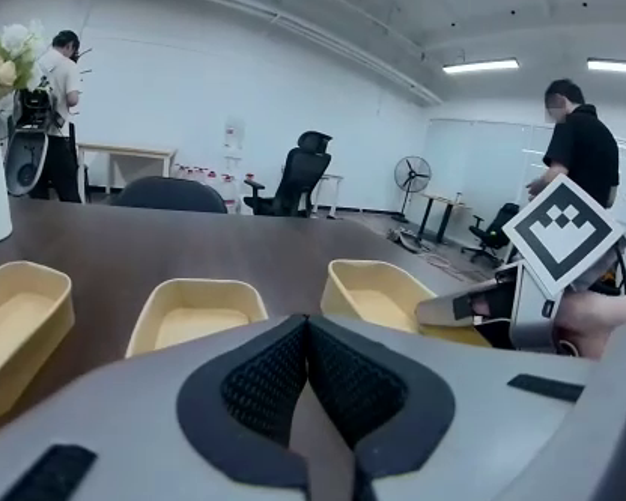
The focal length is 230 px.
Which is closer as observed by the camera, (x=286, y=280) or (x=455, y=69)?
(x=286, y=280)

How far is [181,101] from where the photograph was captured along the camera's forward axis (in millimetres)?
2167

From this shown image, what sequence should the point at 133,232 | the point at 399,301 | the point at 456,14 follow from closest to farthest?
the point at 399,301 → the point at 133,232 → the point at 456,14

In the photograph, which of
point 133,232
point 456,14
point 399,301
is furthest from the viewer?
point 456,14

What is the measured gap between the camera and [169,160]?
182.3 centimetres

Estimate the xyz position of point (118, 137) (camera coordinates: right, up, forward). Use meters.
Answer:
(-2.400, 1.277, 2.004)

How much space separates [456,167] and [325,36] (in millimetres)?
3231

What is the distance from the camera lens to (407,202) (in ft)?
15.10

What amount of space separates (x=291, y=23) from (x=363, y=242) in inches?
124.26

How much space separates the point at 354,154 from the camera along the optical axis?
367.5 cm

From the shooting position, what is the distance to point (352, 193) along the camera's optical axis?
13.098ft

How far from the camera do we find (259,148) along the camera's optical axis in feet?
9.46

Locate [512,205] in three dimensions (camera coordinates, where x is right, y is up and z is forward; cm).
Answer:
(305.8, 54.8, 283.5)

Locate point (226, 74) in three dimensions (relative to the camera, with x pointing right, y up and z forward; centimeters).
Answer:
(-112.1, 223.5, 225.3)

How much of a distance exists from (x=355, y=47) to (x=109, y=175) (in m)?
3.79

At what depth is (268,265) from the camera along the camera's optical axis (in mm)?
400

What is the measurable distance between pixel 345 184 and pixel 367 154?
0.72m

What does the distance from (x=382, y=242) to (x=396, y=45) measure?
4416mm

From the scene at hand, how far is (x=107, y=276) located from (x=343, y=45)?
3.65m

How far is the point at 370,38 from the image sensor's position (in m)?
2.69

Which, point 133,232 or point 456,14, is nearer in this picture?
point 133,232

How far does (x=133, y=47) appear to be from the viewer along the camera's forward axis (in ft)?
5.16

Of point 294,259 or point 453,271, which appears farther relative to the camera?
point 453,271
